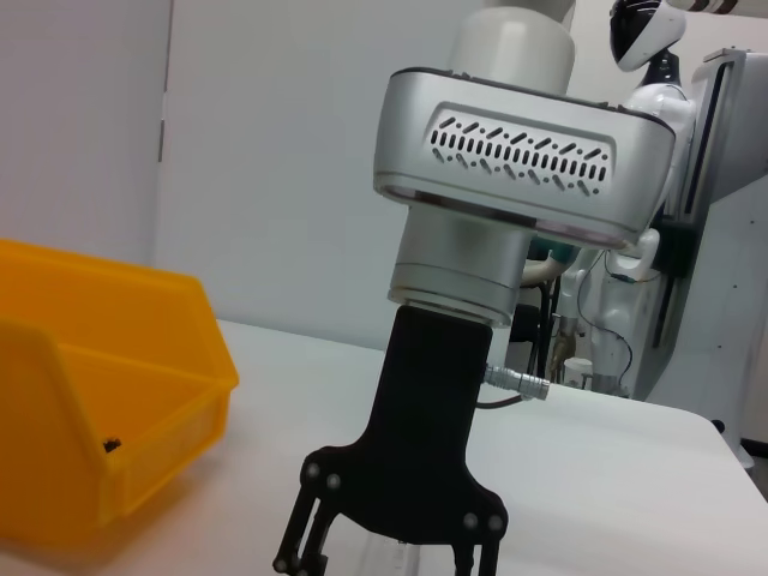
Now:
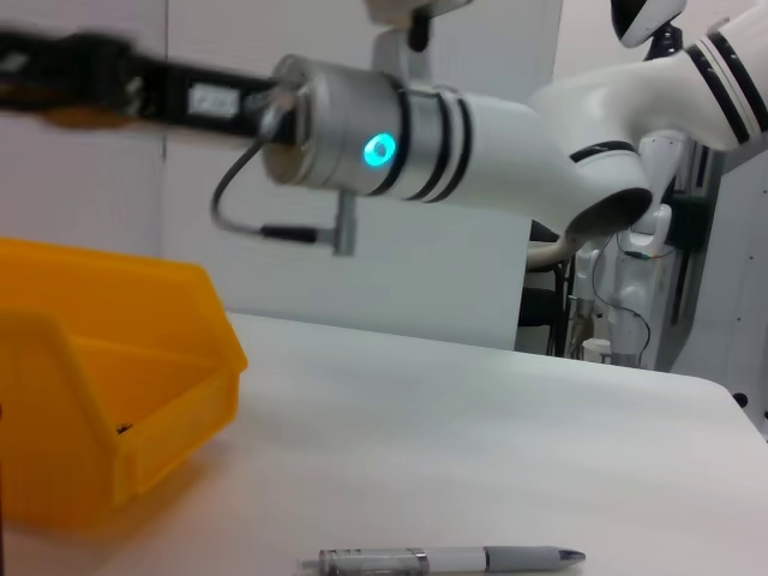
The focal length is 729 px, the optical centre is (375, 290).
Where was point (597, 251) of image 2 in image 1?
[583, 271]
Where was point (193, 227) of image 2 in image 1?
[186, 231]
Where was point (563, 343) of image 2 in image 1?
[544, 360]
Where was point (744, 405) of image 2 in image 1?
[722, 431]
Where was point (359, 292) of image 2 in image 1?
[350, 305]
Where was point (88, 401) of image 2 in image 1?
[77, 419]
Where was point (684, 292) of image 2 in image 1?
[667, 316]
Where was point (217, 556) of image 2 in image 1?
out of view
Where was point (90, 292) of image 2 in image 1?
[81, 298]
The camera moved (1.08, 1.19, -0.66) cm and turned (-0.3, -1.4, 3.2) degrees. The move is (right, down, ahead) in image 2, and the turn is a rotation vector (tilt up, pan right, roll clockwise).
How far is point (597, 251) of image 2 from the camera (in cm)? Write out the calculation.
In image 1: (583, 271)
Lens distortion: small
With the camera's turn undone = (583, 271) rotated by (0.3, 1.4, -3.2) degrees = (601, 255)
Shift in x = 601 - 597 = 4 px, too small to triangulate
Depth by eye ≈ 208.0 cm
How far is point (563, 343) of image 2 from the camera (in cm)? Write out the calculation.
In image 1: (544, 360)
Lens distortion: small
With the camera's turn undone = (544, 360) rotated by (0.3, 1.4, -3.2) degrees = (566, 346)
Shift in x = 566 - 563 = 3 px, too small to triangulate
Depth by eye ≈ 237.6 cm
